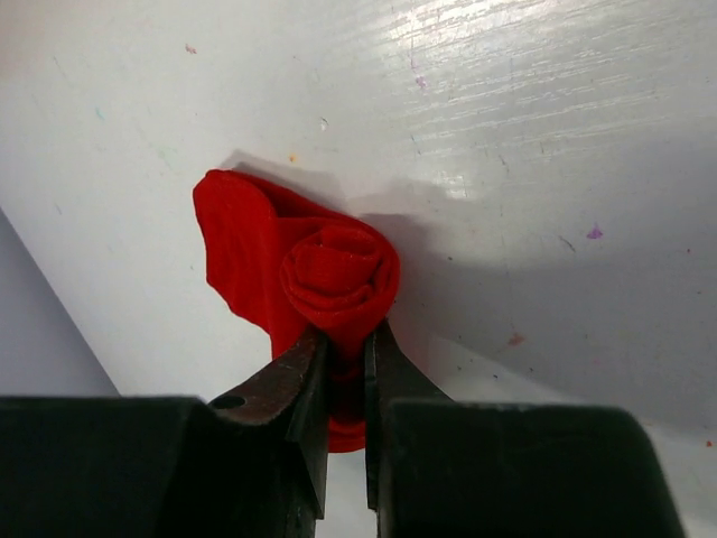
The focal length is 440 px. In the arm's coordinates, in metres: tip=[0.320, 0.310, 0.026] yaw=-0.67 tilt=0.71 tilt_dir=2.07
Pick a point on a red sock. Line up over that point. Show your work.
Red sock: at (336, 269)
Spot straight below the gripper: (377, 300)
Offset right in the picture: about 0.003 m
Offset up in the picture: about 0.028 m
Picture right, in the arm's axes = (cos(yaw), sin(yaw)) = (cos(-0.67), sin(-0.67)) = (0.784, -0.621)
Picture up, in the arm's axes = (-sin(yaw), cos(yaw)) = (0.621, 0.784)
Move = offset right * picture right + offset up * picture up = 0.003 * (0.784, -0.621) + 0.028 * (0.621, 0.784) = (0.020, 0.020) m
Goal = tip + move = (0.320, 0.310) + (0.020, 0.020) = (0.340, 0.330) m
Distance to move = sqrt(0.020^2 + 0.020^2) = 0.028 m
Lined up to begin with (within 0.02 m)? 0.028 >= 0.02, so no
